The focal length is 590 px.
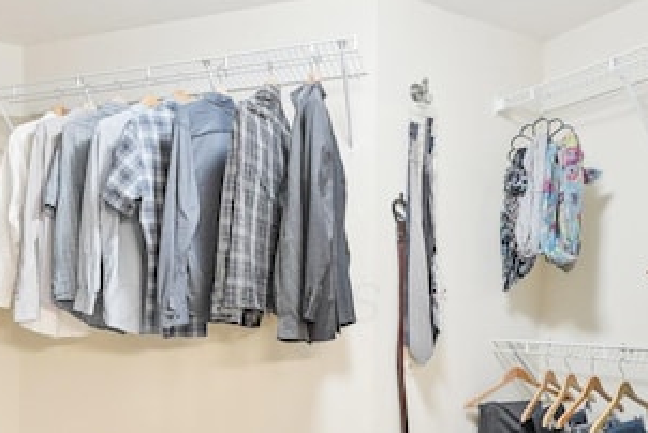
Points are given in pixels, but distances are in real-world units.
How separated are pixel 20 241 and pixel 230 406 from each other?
93 centimetres

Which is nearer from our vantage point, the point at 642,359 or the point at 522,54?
the point at 642,359

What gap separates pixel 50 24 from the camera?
7.52ft

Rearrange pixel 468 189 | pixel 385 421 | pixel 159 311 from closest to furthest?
pixel 159 311
pixel 385 421
pixel 468 189

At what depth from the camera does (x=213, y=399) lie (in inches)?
82.1

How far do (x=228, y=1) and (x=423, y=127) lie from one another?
2.70ft

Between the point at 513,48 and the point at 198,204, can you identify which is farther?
the point at 513,48

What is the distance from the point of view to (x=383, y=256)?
205 centimetres

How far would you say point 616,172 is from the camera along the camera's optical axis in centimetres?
234

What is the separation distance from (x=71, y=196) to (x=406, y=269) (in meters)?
1.13

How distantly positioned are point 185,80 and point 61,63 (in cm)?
61

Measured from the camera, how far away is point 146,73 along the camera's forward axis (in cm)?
226

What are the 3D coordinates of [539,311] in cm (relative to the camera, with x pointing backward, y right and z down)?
(-252, 86, 41)

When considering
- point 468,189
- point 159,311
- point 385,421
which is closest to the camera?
point 159,311

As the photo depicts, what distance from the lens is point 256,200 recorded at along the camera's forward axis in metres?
1.74

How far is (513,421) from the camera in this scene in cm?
210

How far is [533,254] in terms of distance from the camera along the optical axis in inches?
85.2

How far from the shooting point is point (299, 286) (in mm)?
1703

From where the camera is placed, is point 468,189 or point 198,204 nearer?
point 198,204

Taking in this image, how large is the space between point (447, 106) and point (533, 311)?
899 mm

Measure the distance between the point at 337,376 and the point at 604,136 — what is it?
4.37ft

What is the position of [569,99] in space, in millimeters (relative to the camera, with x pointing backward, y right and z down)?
(-2520, 919, -424)

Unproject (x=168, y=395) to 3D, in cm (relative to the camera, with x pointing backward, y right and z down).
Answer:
(-213, -59, 68)
